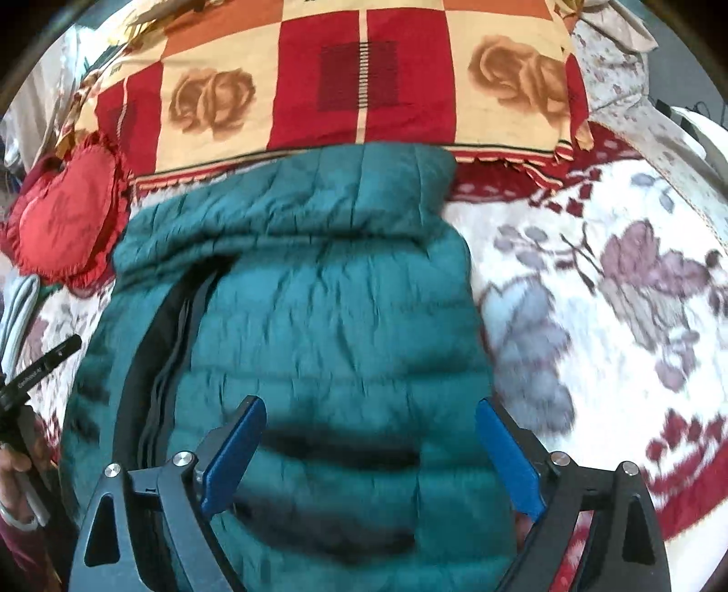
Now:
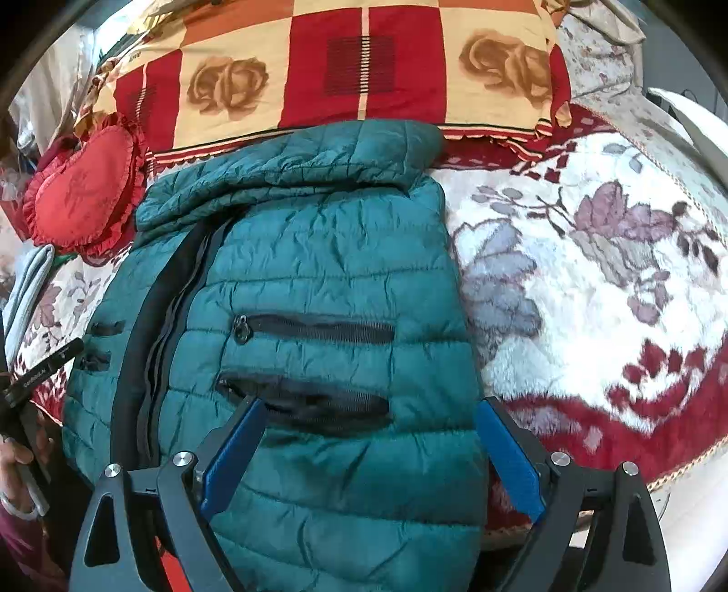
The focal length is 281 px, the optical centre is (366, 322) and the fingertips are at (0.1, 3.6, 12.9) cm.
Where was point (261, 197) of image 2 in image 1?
[248, 247]
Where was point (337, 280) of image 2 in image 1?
[347, 385]
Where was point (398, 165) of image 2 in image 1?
[413, 213]
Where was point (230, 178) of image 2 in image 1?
[209, 227]
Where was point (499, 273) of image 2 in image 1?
[532, 354]
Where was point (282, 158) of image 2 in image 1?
[271, 200]
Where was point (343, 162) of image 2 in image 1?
[345, 209]
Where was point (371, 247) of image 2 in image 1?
[387, 338]
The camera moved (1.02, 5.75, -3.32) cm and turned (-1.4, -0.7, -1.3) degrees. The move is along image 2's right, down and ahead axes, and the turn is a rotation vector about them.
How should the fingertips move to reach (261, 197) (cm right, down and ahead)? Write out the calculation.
In image 1: (248, 247)
Lens distortion: too large to triangulate
Depth by eye ≈ 26.1 cm
Right of the camera ≈ -11.1 cm
Down from the camera ≈ -13.2 cm
Offset = (right, down, depth) − fingertips = (-11.1, -13.2, 26.1) − (0.1, 3.6, 12.9) = (-11.2, -16.8, 13.2) cm
Is that point where the fingertips would close? no
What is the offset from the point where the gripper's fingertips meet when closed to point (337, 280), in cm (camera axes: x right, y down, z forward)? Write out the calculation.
In image 1: (347, 385)
Lens distortion: small
Without the rotation = (347, 385) rotated by (1.4, 0.7, 1.3) degrees = (349, 377)
Shift in y = 377 − 280 = 97 px
Pixels from centre = 377 − 322 = 55 px
Depth = (focal length × move down − pixels from centre × move ahead) / shift = (281 × 5.75 − 55 × (-3.32)) / 97 = (1615.75 − (-182.6)) / 97 = 1798.35 / 97 = 18.5 cm
Right of the camera = (x − centre x) × depth / focal length = (337 − 366) × 18.5 / 281 = -1.9 cm
Down from the camera = (y − centre y) × depth / focal length = (280 − 322) × 18.5 / 281 = -2.8 cm
Offset = (right, down, depth) − fingertips = (-1.9, -2.8, 18.5) − (0.1, 3.6, 12.9) = (-2.0, -6.4, 5.6) cm
Is that point where the fingertips would close? no
